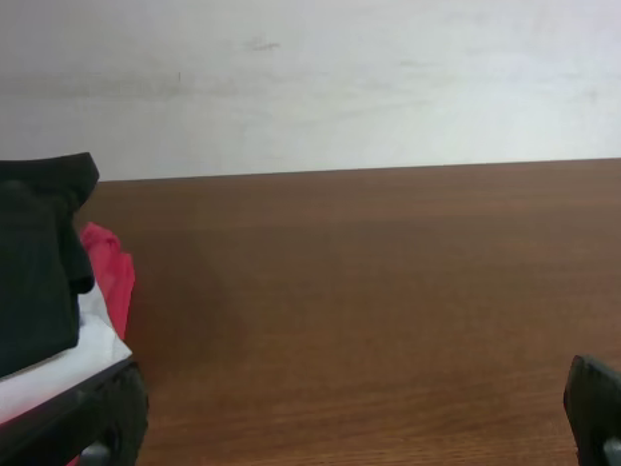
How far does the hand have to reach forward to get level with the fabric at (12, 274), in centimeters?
Close to 11.0 cm.
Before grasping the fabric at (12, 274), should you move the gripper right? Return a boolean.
False
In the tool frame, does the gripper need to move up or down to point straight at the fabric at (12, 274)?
It's down.
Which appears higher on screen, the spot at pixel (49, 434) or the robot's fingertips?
In the image, the robot's fingertips appear higher than the spot at pixel (49, 434).
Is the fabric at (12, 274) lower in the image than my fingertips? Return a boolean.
False.
